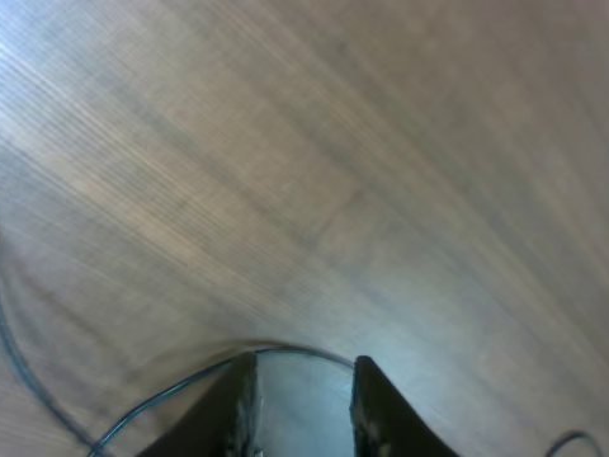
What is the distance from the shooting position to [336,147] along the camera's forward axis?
0.812 feet

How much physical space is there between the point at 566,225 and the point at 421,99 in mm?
187

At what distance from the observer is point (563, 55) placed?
0.321 meters

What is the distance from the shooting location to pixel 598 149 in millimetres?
353

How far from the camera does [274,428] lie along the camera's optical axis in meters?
0.254

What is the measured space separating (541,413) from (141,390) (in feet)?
1.141

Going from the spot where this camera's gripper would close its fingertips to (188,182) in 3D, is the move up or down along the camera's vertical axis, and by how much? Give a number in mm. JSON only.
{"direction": "up", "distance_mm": 58}

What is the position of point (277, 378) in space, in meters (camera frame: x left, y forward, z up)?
(0.017, 0.251, -0.092)

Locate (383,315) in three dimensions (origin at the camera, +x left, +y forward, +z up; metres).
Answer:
(-0.054, 0.278, -0.059)

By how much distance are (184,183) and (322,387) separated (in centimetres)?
15.5

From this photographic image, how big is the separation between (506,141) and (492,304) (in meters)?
0.126

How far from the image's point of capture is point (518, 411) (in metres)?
0.354

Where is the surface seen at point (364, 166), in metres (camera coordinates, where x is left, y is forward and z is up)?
(-0.038, 0.257, 0.038)

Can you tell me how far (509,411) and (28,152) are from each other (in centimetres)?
39.2

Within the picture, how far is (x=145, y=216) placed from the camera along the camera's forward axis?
208 mm

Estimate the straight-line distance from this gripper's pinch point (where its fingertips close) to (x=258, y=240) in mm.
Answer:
144

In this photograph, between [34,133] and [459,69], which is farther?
[459,69]

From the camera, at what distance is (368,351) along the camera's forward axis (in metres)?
0.277

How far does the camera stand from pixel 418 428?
61mm

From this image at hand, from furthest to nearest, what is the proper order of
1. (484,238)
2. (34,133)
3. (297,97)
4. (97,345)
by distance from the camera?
(484,238) → (297,97) → (97,345) → (34,133)

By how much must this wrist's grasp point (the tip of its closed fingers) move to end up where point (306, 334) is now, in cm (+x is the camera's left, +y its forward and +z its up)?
(-0.1, 16.0, -3.2)

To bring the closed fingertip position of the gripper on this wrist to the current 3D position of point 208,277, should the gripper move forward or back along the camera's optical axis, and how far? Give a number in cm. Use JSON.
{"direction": "forward", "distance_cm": 13.0}

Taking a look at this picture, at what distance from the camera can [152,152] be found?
0.674 feet

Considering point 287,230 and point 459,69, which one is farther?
point 459,69

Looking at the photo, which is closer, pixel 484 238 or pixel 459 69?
pixel 459 69

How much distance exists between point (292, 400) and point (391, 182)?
15.2 centimetres

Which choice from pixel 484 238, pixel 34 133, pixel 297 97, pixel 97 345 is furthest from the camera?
pixel 484 238
